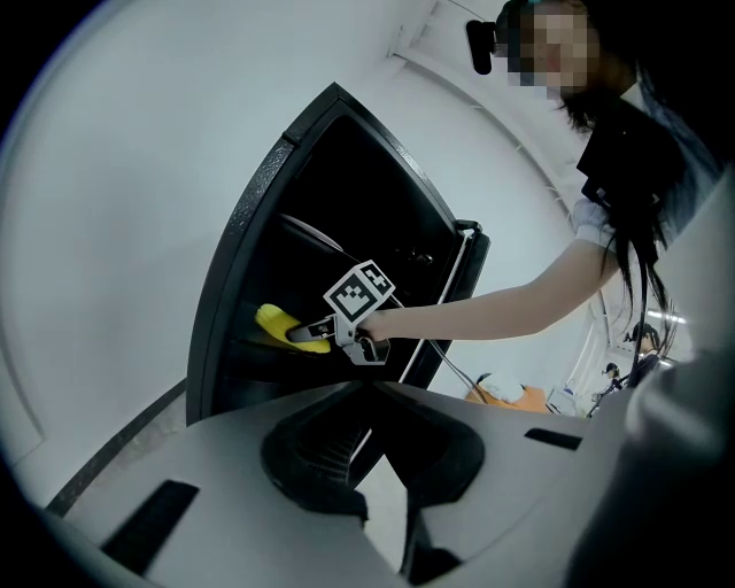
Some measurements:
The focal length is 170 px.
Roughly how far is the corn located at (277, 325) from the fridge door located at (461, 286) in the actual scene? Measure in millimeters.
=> About 380 millimeters, straight-line.
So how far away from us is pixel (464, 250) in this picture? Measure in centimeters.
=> Its depth is about 34 centimeters.
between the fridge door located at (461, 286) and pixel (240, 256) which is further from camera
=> The fridge door located at (461, 286), I'd say.
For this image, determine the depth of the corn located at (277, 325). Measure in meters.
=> It's about 0.32 meters away.
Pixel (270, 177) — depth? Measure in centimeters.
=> 14 centimeters, roughly.
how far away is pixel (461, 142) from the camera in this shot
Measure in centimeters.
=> It's 85 centimeters away.
